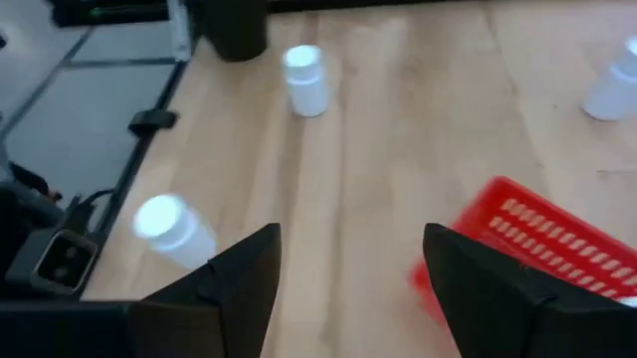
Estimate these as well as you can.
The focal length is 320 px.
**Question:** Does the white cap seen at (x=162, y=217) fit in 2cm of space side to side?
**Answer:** no

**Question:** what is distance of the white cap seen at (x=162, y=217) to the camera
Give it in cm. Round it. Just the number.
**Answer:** 24

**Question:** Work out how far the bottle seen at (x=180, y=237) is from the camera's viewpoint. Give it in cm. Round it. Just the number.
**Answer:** 24

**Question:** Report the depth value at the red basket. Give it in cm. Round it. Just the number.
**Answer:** 25

